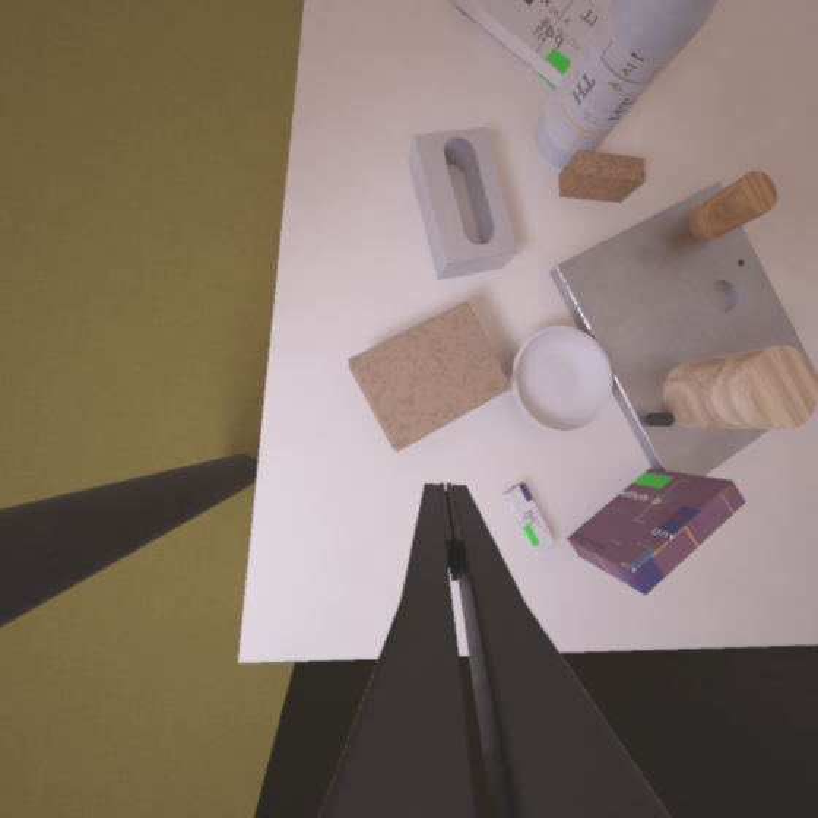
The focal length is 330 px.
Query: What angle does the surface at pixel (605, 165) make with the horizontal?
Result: 0°.
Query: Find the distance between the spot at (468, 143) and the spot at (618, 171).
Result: 11.4 cm.
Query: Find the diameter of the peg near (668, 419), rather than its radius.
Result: 1.1 cm.
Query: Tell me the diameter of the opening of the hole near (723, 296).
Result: 2.7 cm.
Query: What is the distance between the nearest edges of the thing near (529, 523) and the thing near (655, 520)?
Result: 1.1 cm.
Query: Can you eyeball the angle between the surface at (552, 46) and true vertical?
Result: 90°.
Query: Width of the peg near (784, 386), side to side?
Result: 5.2 cm.
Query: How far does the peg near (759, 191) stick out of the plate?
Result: 3.7 cm.
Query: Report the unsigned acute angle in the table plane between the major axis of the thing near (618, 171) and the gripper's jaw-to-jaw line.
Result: 3°.
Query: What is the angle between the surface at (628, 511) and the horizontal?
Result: 90°.
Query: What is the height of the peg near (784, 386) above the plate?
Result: 5.8 cm.
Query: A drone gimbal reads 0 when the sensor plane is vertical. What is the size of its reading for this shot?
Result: 81°.
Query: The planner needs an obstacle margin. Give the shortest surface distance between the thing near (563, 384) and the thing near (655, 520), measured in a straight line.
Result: 6.3 cm.
